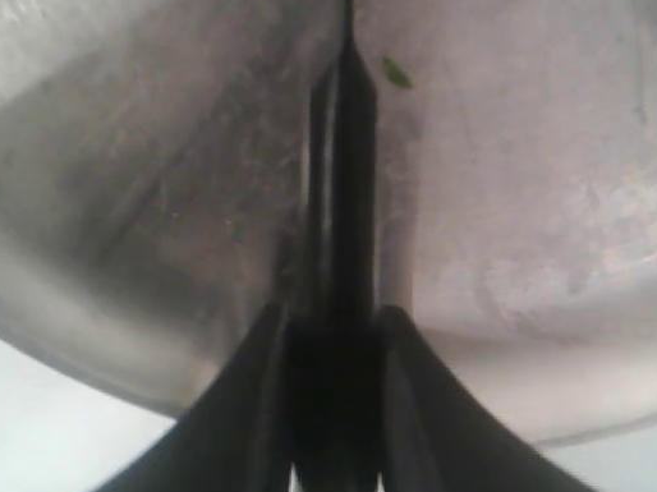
What depth would a depth sensor at the camera report for the spot @ <348, 258>?
The spot @ <348, 258> sits 4.5 inches from the camera.
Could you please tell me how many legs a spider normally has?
A spider normally has eight legs.
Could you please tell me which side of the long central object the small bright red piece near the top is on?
The small piece near the top is green rather than red, and it is to the right of the long object.
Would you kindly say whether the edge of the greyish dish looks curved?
Yes, it looks curved.
How far from the camera would you say point <0, 214> is?
The range from the camera to point <0, 214> is 4.7 inches.
Where along the depth axis is the steel plate @ <588, 234>, counting from the camera?
The image puts the steel plate @ <588, 234> at a depth of 4.9 inches.
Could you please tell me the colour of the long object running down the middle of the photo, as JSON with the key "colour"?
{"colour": "black"}
